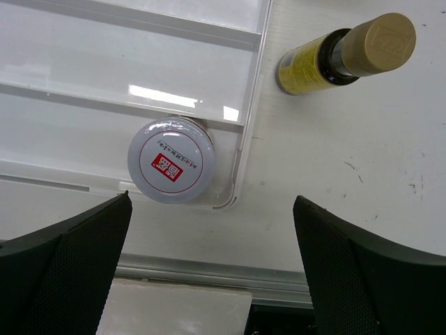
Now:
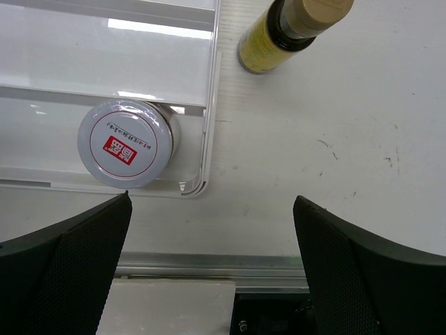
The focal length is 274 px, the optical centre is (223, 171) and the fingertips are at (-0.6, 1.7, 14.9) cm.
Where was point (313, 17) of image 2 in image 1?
[371, 62]
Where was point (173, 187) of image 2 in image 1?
[205, 200]
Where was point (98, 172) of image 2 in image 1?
[144, 186]
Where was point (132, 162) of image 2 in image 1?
[177, 180]
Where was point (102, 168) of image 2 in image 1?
[148, 183]
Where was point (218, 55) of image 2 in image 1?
[260, 77]
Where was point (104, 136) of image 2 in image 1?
[154, 153]
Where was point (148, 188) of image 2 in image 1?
[187, 202]
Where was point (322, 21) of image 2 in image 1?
[378, 67]
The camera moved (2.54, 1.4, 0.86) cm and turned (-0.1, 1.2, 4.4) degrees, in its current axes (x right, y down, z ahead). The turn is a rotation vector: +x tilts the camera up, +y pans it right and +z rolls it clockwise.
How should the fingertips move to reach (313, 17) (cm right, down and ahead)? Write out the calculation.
Same point in image 1: (371, 62)
Lens distortion: small
With the camera's turn undone = (371, 62) rotated by (0.1, -1.2, -4.4) degrees = (355, 52)
Disparity in x = 355 - 313 = 42 px
Pixels from centre = 355 - 223 = 132 px
Depth = (focal length × move right - pixels from centre × move ahead) / disparity = (274 × 2.54 - 132 × 0.86) / 42 = (695.96 - 113.52) / 42 = 582.44 / 42 = 13.9 cm
Right of the camera = (x - centre x) × depth / focal length = (313 - 223) × 13.9 / 274 = 4.6 cm
Down from the camera = (y - centre y) × depth / focal length = (17 - 171) × 13.9 / 274 = -7.8 cm
From the fingertips = (right, down, depth) - fingertips = (4.6, -7.8, 13.9) - (-0.6, 1.7, 14.9) = (5.2, -9.5, -1.0) cm
If I closed now, would that point be between the fingertips? no
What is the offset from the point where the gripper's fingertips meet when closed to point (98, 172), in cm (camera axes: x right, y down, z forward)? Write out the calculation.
Same point in image 1: (144, 186)
Lens distortion: small
With the camera's turn undone = (144, 186) rotated by (0.1, -1.2, -4.4) degrees = (139, 192)
Disparity in x = 139 - 98 = 41 px
Pixels from centre = 139 - 223 = -84 px
Depth = (focal length × move right - pixels from centre × move ahead) / disparity = (274 × 2.54 - (-84) × 0.86) / 41 = (695.96 - (-72.24)) / 41 = 768.2 / 41 = 18.7 cm
Right of the camera = (x - centre x) × depth / focal length = (98 - 223) × 18.7 / 274 = -8.5 cm
Down from the camera = (y - centre y) × depth / focal length = (172 - 171) × 18.7 / 274 = 0.1 cm
From the fingertips = (right, down, depth) - fingertips = (-8.5, 0.1, 18.7) - (-0.6, 1.7, 14.9) = (-7.9, -1.6, 3.8) cm
If I closed now, would that point be between the fingertips? no
